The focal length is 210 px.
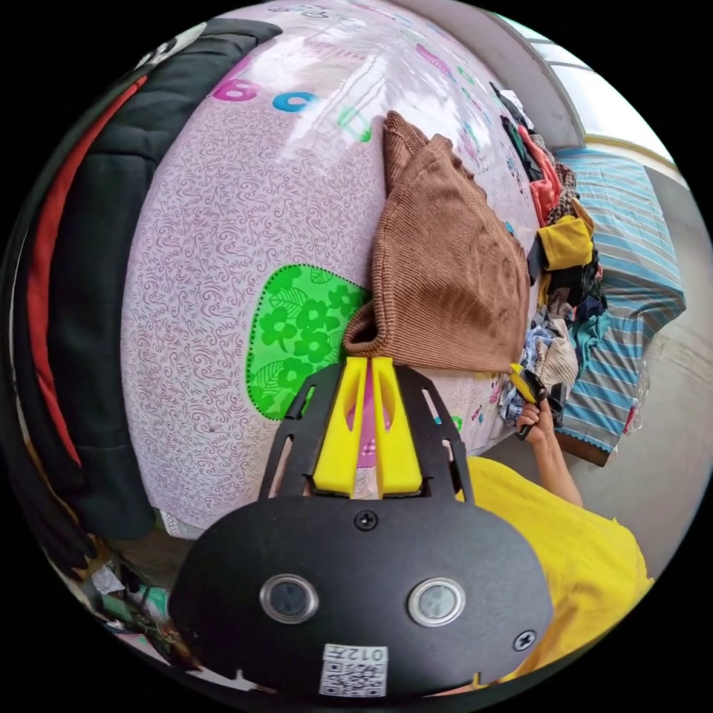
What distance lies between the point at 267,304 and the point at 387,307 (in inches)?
3.26

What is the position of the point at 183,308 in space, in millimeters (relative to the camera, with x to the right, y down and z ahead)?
(-101, -31, 95)

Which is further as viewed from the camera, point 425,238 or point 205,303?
point 425,238

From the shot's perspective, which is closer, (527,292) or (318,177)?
(318,177)

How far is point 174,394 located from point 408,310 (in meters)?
0.19

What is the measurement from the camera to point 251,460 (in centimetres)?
13.9

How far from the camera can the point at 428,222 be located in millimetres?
164

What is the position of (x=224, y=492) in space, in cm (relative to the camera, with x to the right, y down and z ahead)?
(-10.7, 10.3, 12.9)

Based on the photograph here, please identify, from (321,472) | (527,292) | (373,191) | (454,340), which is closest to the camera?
(321,472)

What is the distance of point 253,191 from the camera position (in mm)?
96

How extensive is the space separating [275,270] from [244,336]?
0.04 metres

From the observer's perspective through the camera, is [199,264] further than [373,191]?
No

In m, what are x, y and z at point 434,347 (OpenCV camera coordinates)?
(0.081, -0.016, 0.215)

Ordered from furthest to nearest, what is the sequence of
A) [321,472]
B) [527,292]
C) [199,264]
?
[527,292] → [199,264] → [321,472]

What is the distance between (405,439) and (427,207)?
0.20 meters

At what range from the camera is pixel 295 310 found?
137 millimetres

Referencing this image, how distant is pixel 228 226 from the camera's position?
96 millimetres

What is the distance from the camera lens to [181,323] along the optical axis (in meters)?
0.10

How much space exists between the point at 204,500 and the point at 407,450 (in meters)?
0.17

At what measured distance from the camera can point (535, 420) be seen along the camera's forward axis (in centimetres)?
35.5

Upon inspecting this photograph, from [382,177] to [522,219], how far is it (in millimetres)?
542

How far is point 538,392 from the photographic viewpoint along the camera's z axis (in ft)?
1.15

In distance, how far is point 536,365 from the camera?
52.3cm
